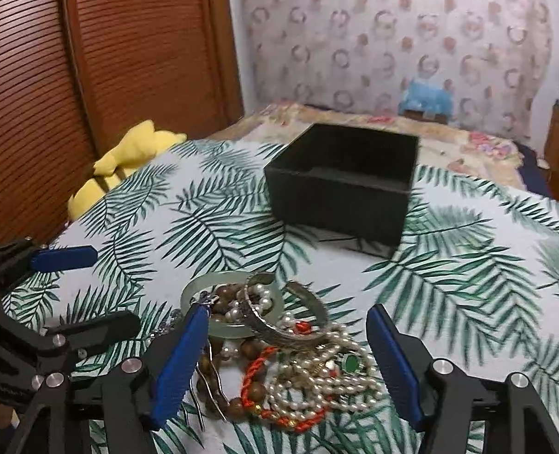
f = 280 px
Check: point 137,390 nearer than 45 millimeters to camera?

no

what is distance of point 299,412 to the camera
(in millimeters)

About 139 millimeters from the camera.

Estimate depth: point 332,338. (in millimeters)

Its depth is about 169 millimeters.

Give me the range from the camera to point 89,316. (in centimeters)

Estimated at 20.9 centimeters.

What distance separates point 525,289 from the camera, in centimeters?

Approximately 17.1 centimeters.

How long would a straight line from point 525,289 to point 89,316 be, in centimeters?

I get 38.9 centimeters.

